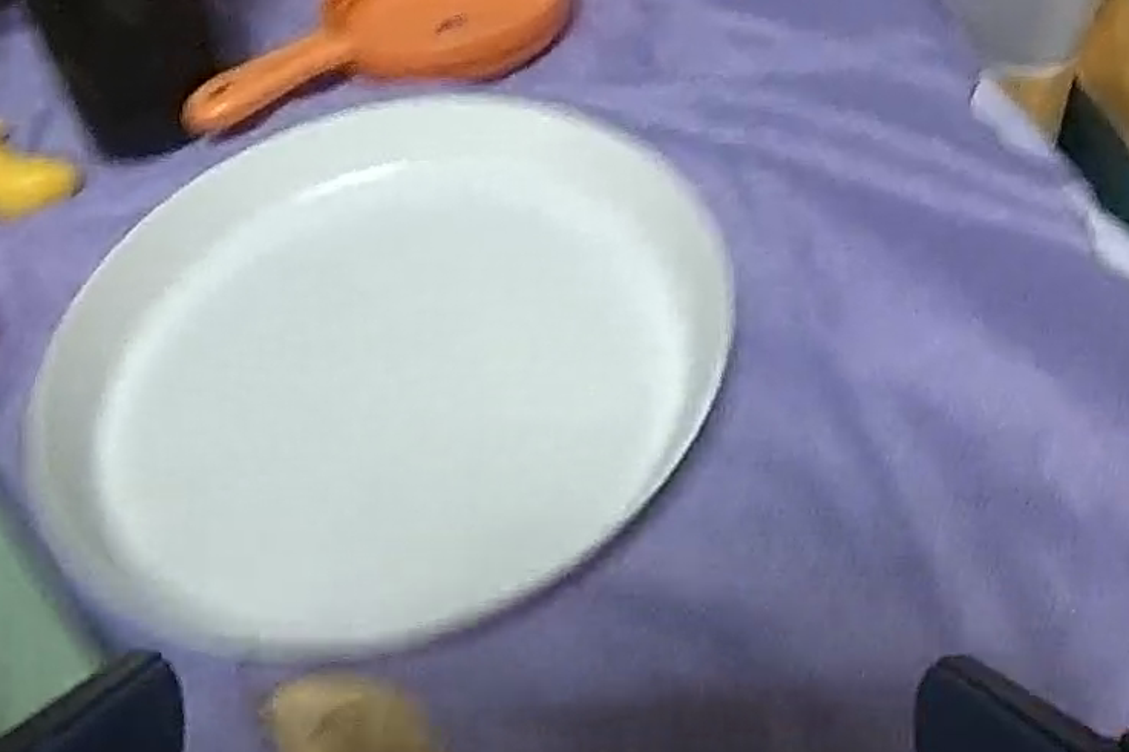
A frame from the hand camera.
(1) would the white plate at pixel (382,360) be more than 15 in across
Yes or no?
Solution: No.
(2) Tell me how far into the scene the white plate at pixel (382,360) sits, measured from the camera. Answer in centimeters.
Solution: It's about 30.4 cm away.
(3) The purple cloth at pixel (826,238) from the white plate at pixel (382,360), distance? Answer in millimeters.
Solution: They're about 128 mm apart.
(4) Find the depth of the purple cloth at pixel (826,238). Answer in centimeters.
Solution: Roughly 31.3 cm from the viewpoint.
